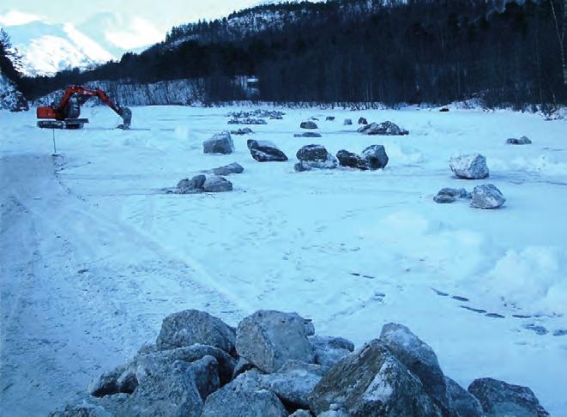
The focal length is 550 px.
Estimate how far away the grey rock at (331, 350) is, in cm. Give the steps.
Edge pixels: (309, 342), (354, 346)
Physical span ≈ 33.0 cm
Span in the image = √((354 − 309)² + (346 − 342)²) = 45 px
Depth = focal length × physical span ÷ span in the image = 550 × 33.0 ÷ 45 = 403.3 cm
